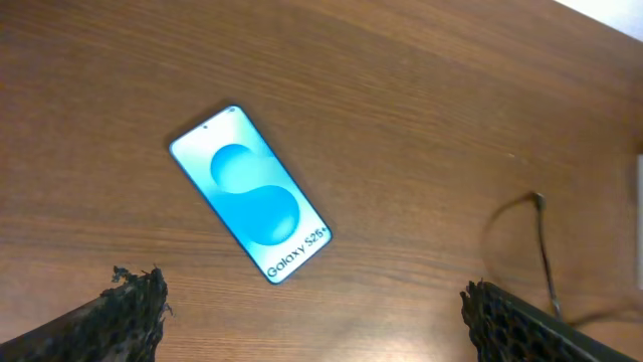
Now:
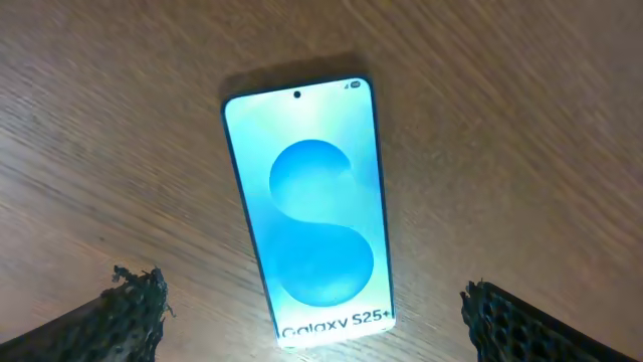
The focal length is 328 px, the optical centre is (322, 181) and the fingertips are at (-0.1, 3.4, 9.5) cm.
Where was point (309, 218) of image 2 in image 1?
[246, 189]
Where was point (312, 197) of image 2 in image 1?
[242, 177]
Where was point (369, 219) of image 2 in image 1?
[278, 175]
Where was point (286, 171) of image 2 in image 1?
[219, 168]
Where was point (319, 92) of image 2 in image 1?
[216, 120]
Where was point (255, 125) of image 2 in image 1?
[191, 150]
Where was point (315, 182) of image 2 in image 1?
[239, 168]
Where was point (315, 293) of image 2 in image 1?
[273, 234]
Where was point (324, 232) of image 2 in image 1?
[257, 193]
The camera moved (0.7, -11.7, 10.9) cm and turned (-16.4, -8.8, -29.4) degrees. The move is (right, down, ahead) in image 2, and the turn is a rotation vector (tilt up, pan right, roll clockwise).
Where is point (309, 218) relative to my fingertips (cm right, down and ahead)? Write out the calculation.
Match in image 1: (246, 189)
Lens distortion: small
Without the rotation = (246, 189) rotated by (16.4, 8.8, 29.4) degrees = (324, 71)
Disparity in y = 71 − 218 = -147 px
Pixels from centre = 71 − 181 = -110 px
Depth = (focal length × move down − pixels from centre × move ahead) ÷ disparity = (328 × (-11.7) − (-110) × 10.9) ÷ (-147) = (-3837.6 − (-1199)) ÷ (-147) = -2638.6 ÷ (-147) = 17.9 cm
Right of the camera = (x − centre x) × depth ÷ focal length = (309 − 322) × 17.9 ÷ 328 = -0.7 cm
Down from the camera = (y − centre y) × depth ÷ focal length = (218 − 181) × 17.9 ÷ 328 = 2.0 cm
Offset = (right, down, depth) − fingertips = (-0.7, 2.0, 17.9) − (-0.1, 3.4, 9.5) = (-0.6, -1.4, 8.4) cm
Between the fingers? no
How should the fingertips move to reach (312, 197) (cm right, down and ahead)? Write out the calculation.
Match in image 1: (242, 177)
Lens distortion: small
Without the rotation = (242, 177) rotated by (16.4, 8.8, 29.4) degrees = (326, 57)
Disparity in y = 57 − 197 = -140 px
Pixels from centre = 57 − 181 = -124 px
Depth = (focal length × move down − pixels from centre × move ahead) ÷ disparity = (328 × (-11.7) − (-124) × 10.9) ÷ (-140) = (-3837.6 − (-1351.6)) ÷ (-140) = -2486 ÷ (-140) = 17.8 cm
Right of the camera = (x − centre x) × depth ÷ focal length = (312 − 322) × 17.8 ÷ 328 = -0.5 cm
Down from the camera = (y − centre y) × depth ÷ focal length = (197 − 181) × 17.8 ÷ 328 = 0.9 cm
Offset = (right, down, depth) − fingertips = (-0.5, 0.9, 17.8) − (-0.1, 3.4, 9.5) = (-0.4, -2.5, 8.3) cm
Between the fingers? no
